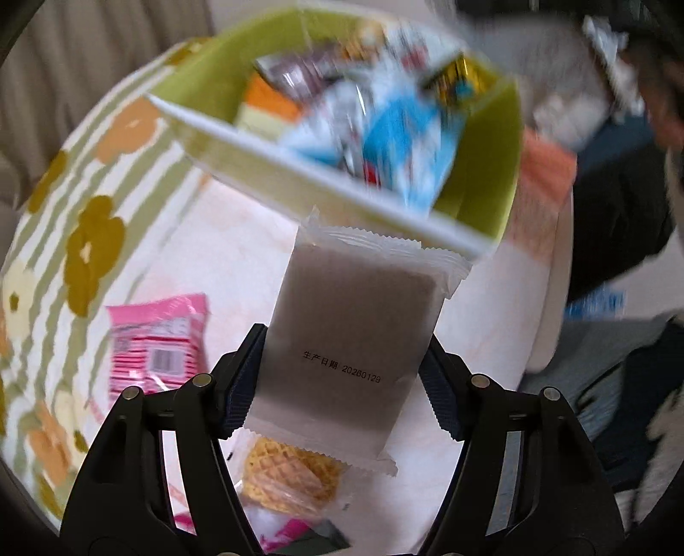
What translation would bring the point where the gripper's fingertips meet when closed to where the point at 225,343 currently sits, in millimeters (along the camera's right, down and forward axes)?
(-112, 42, 95)

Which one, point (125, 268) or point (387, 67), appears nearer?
point (387, 67)

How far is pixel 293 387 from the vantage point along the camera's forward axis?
0.09m

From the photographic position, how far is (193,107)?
202 millimetres

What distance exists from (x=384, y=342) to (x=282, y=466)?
0.18 meters

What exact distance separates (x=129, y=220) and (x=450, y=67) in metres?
0.66

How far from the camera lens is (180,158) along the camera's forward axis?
1.652 ft

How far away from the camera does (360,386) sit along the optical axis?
90 mm

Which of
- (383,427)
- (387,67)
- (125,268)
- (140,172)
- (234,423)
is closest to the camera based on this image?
(234,423)

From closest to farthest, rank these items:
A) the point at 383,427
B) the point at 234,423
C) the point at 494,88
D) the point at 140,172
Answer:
the point at 234,423 → the point at 383,427 → the point at 494,88 → the point at 140,172

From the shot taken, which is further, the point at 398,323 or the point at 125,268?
the point at 125,268

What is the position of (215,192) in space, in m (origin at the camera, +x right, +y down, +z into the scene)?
(-0.152, -0.083, 0.282)

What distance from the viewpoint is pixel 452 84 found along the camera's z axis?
24.5 cm

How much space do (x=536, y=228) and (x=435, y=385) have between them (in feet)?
1.08

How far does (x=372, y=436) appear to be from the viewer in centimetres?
8.8

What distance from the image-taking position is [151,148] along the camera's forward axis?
1.674 ft

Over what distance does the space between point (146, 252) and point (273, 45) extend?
0.44m

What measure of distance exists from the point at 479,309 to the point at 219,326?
10.50 inches

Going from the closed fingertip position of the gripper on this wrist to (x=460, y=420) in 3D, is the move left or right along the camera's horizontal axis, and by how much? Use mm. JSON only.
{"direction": "right", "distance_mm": 34}

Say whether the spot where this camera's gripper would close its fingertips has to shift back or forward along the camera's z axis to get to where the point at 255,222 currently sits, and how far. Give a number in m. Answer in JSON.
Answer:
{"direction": "forward", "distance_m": 0.141}

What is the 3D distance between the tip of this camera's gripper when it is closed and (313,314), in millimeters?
41

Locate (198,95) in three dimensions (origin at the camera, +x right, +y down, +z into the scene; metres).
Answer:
(-0.148, -0.171, 0.200)

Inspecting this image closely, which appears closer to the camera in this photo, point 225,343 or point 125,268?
point 225,343

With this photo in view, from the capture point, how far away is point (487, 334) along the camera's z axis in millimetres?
244

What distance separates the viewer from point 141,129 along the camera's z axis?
1.715 feet

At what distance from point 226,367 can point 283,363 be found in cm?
2.2

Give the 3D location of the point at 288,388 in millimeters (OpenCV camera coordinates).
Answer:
(-21, 48, 92)
